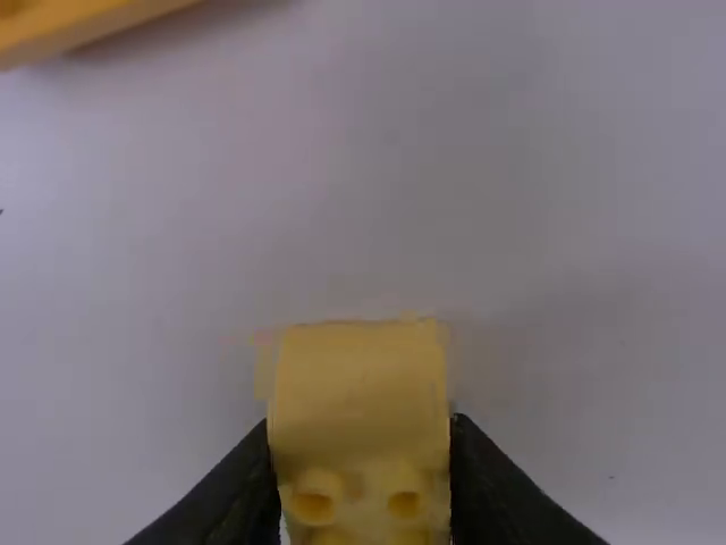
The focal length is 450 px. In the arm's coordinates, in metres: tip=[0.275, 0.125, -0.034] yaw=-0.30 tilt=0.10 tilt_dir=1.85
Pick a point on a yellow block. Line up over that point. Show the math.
Yellow block: pixel (361, 392)
Spot straight below the gripper: (367, 441)
Offset right in the picture ≈ 0.000 m
Offset up in the picture ≈ 0.022 m
Picture right, in the arm's axes = (cos(yaw), sin(yaw)) = (cos(-0.30), sin(-0.30)) = (0.955, -0.296)
Picture up, in the arm's axes = (-sin(yaw), cos(yaw)) = (0.296, 0.955)
Move = offset right * picture right + offset up * picture up = 0.000 * (0.955, -0.296) + 0.022 * (0.296, 0.955) = (0.007, 0.021) m
Target = tip + move = (0.275, 0.125) + (0.007, 0.021) = (0.282, 0.146) m
Length of the move = sqrt(0.007^2 + 0.021^2) = 0.022 m
Lined up to begin with (within 0.02 m)? 0.022 >= 0.02, so no
